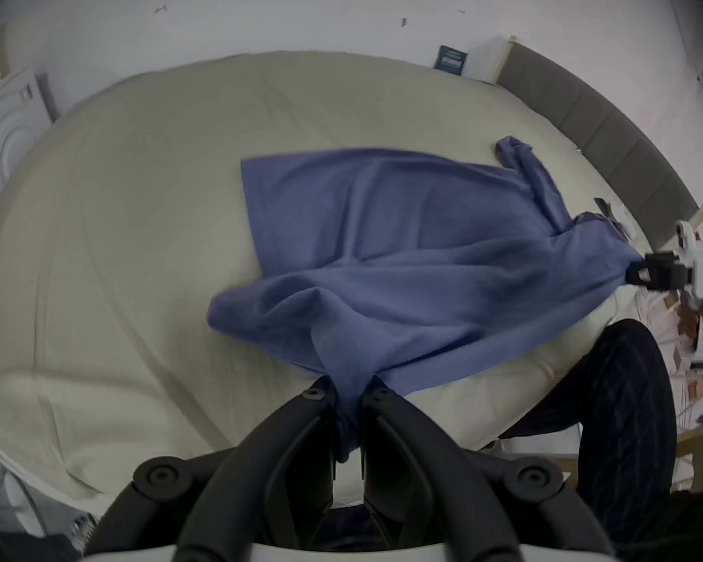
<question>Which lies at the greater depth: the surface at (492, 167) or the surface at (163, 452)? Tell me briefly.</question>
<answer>Farther: the surface at (492, 167)</answer>
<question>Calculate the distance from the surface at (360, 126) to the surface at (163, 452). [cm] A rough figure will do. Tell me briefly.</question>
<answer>Close to 47 centimetres.</answer>
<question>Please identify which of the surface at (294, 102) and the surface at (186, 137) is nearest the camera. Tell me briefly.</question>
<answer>The surface at (186, 137) is nearer.</answer>
